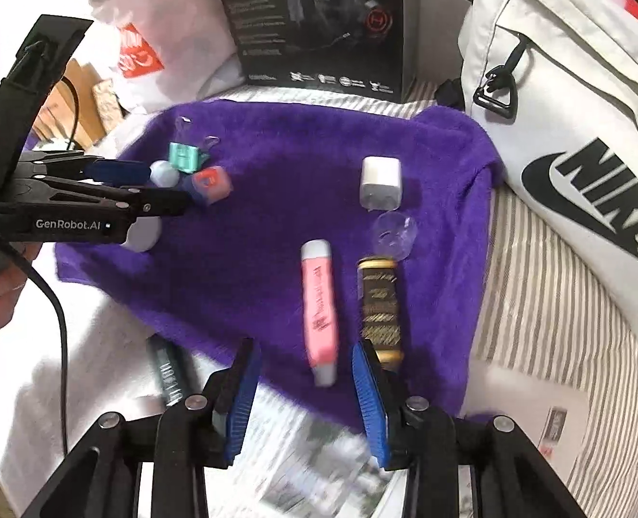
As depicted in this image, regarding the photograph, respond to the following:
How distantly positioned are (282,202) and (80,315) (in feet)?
0.682

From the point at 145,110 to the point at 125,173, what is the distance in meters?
0.255

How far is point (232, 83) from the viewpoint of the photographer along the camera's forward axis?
0.345m

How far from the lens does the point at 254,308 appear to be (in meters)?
0.180

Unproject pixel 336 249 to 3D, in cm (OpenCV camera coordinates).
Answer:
(1.1, -0.6, 19.5)

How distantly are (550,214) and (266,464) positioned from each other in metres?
0.256

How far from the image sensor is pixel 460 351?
12.2 centimetres

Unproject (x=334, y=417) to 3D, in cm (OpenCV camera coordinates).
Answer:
(0.9, 8.3, 13.9)

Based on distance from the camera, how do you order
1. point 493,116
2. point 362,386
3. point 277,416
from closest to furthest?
point 362,386 < point 277,416 < point 493,116

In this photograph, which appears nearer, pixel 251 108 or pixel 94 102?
pixel 251 108

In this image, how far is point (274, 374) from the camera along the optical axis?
15.5cm

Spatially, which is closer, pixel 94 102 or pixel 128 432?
pixel 128 432

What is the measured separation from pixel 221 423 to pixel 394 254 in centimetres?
14.9

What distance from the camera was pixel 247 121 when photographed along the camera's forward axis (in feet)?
0.853

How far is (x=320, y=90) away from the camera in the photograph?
31.8 centimetres

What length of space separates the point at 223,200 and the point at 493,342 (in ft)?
0.737

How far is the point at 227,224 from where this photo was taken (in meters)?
0.218

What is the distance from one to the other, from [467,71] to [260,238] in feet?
0.709

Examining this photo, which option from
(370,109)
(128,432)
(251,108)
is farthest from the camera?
(370,109)

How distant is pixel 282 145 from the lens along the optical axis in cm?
25.6

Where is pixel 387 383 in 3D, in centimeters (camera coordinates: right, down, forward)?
(2.2, 3.9, 8.6)

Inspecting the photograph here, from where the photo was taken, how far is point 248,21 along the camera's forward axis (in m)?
0.255

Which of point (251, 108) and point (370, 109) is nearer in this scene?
point (251, 108)
